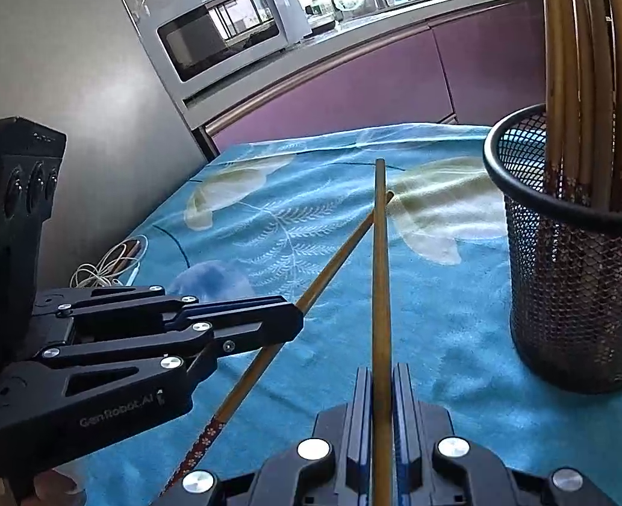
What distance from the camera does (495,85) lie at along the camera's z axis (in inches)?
46.29

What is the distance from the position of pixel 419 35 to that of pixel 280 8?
0.40 metres

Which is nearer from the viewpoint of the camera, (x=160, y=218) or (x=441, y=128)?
(x=441, y=128)

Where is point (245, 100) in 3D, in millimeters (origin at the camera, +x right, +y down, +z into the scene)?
(-147, -321, 733)

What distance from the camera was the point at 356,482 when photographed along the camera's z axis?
0.07 metres

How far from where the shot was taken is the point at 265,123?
2.506 feet

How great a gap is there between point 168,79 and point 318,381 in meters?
0.87

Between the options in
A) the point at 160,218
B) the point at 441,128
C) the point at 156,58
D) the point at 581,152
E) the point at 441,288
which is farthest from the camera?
the point at 156,58

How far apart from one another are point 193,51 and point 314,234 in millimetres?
775

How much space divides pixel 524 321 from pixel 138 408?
5.95 inches

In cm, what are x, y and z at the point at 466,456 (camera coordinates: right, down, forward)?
(3.3, 4.5, 6.7)

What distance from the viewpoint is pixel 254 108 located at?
739 millimetres

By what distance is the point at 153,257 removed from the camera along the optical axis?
41.2cm

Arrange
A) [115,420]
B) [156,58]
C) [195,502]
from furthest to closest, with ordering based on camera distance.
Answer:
[156,58] > [115,420] > [195,502]

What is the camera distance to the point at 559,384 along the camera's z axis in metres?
0.13

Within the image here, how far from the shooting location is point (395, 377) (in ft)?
0.35

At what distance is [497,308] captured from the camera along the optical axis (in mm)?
175

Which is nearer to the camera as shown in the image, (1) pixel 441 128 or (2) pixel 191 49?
(1) pixel 441 128

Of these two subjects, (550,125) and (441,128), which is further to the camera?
(441,128)

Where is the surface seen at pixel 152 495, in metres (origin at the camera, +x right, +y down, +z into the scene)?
(-0.104, 0.140, 0.174)

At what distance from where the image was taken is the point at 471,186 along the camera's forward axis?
0.26 metres

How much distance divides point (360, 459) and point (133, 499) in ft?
0.63

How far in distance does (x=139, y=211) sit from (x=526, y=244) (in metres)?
0.58
